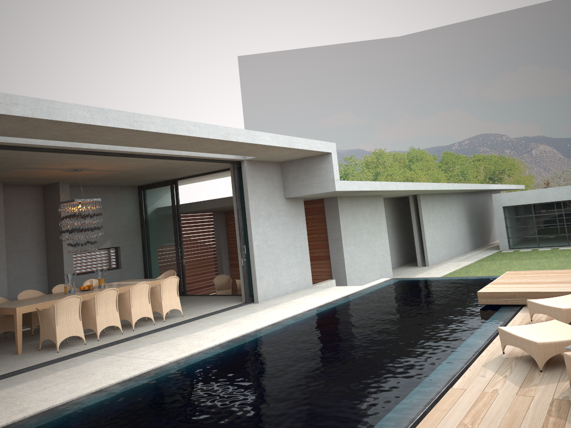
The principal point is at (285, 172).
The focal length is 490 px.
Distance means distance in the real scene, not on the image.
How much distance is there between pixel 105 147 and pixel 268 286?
5097 millimetres

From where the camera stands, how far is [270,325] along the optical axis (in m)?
8.53

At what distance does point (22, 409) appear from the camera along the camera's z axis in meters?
5.36

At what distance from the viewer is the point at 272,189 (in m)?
12.1

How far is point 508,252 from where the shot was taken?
23064mm

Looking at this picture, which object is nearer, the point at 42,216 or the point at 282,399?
the point at 282,399

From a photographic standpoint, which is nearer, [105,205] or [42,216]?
[42,216]

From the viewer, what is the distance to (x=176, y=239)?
45.1 ft

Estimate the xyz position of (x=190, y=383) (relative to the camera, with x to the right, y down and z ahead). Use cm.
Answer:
(-110, 244, 571)

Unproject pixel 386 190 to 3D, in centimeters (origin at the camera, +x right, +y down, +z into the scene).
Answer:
(293, 53, 1436)

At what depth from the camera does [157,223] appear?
14.2m

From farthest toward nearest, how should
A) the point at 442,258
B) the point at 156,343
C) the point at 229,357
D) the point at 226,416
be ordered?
the point at 442,258, the point at 156,343, the point at 229,357, the point at 226,416

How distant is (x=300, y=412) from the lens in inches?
177

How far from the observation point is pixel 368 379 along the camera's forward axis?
518 centimetres

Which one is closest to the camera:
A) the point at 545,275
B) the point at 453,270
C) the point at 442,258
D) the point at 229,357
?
the point at 229,357

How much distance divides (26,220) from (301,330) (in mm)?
7802

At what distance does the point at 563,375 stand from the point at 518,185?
28.6 meters

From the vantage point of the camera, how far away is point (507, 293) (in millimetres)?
7991

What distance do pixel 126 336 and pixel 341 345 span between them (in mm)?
4133

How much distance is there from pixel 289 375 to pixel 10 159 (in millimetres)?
6002

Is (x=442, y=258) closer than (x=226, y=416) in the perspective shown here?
No

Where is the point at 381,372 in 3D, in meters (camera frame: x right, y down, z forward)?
(1.05, 2.18, 5.38)

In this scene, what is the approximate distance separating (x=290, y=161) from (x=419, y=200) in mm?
9843
